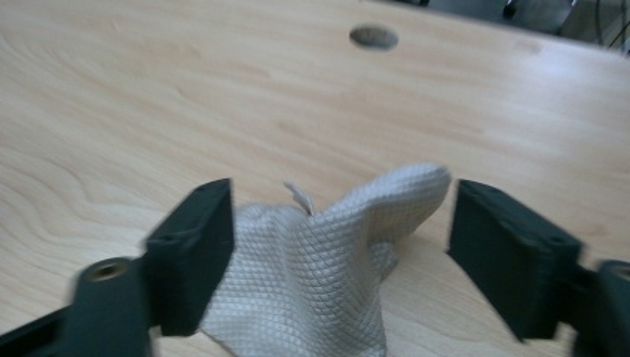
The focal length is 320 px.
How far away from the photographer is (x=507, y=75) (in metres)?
0.29

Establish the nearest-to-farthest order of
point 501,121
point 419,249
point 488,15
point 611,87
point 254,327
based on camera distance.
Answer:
point 254,327 < point 419,249 < point 501,121 < point 611,87 < point 488,15

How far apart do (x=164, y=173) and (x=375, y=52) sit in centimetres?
21.5

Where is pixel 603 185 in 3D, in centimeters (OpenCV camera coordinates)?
(18.9, 0.5, 20.9)

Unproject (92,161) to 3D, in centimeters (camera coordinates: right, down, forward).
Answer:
(-14.3, -1.1, 20.7)

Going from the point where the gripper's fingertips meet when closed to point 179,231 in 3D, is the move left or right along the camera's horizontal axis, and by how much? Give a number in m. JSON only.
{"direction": "left", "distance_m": 0.038}

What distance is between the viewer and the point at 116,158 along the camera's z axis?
0.21 m

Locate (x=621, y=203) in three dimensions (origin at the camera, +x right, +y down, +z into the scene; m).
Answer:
(0.192, 0.016, 0.200)

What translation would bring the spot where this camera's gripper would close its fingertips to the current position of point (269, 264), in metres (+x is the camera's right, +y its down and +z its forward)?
(-0.032, 0.037, 0.052)

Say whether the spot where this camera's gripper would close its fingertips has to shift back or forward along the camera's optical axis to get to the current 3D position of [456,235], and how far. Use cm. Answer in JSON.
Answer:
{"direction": "back", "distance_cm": 2.0}

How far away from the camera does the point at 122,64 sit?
0.28 m

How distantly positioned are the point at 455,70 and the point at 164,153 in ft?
0.82

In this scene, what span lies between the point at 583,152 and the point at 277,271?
0.23m

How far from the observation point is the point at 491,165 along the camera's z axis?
217 millimetres

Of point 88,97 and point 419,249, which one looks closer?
point 419,249

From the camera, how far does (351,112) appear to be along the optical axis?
0.811ft

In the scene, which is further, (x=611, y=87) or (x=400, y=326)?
(x=611, y=87)

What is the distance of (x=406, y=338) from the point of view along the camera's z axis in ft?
0.48

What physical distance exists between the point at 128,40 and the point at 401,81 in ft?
0.84

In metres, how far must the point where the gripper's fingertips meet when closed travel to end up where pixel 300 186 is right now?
0.09

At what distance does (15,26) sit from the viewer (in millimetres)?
310

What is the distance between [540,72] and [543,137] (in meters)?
0.09

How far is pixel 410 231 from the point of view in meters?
0.17

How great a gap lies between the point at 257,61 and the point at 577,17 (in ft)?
5.37

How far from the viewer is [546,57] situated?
0.31 m

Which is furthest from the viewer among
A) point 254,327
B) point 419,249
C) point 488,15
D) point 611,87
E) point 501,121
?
point 488,15

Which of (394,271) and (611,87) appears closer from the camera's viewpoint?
(394,271)
